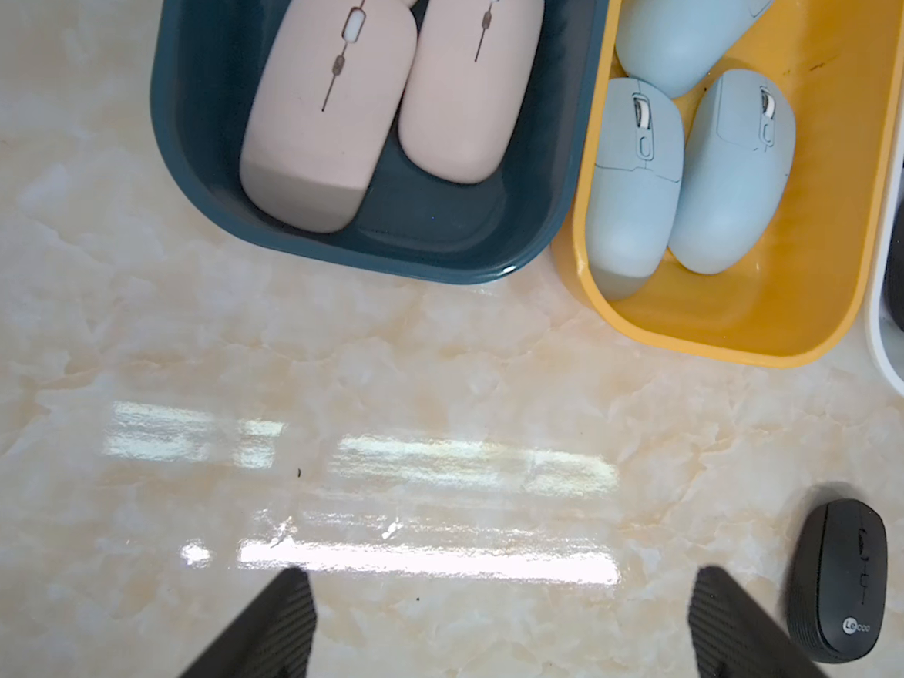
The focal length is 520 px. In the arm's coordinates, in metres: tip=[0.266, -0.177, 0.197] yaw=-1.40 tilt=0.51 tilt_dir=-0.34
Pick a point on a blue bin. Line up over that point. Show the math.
Blue bin: pixel (432, 229)
Where the gripper would land: (414, 400)
Offset right in the image ≈ 0.010 m
Offset up in the image ≈ 0.085 m
Image right, in the arm's axes = (cos(yaw), sin(yaw)) = (cos(-1.40), sin(-1.40)) = (0.170, -0.985)
Image up, in the arm's axes = (-sin(yaw), cos(yaw)) = (0.985, 0.170)
Move = offset right × image right + offset up × image up = 0.010 × (0.170, -0.985) + 0.085 × (0.985, 0.170) = (0.085, 0.005) m
Target = tip + move = (0.266, -0.177) + (0.085, 0.005) = (0.351, -0.172) m
Distance to move = √(0.085² + 0.005²) = 0.085 m
Already lined up (within 0.02 m)? 0.085 ≥ 0.02, so no
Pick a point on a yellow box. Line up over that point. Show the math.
Yellow box: pixel (771, 312)
Where the gripper would land: (414, 400)
Offset right in the image ≈ 0.205 m
Offset up in the image ≈ 0.041 m
Image right, in the arm's axes = (cos(yaw), sin(yaw)) = (cos(-1.40), sin(-1.40)) = (0.170, -0.985)
Image up, in the arm's axes = (-sin(yaw), cos(yaw)) = (0.985, 0.170)
Move = offset right × image right + offset up × image up = 0.205 × (0.170, -0.985) + 0.041 × (0.985, 0.170) = (0.075, -0.195) m
Target = tip + move = (0.266, -0.177) + (0.075, -0.195) = (0.341, -0.372) m
Distance to move = √(0.075² + (-0.195)²) = 0.209 m
Already lined up (within 0.02 m)? 0.209 ≥ 0.02, so no
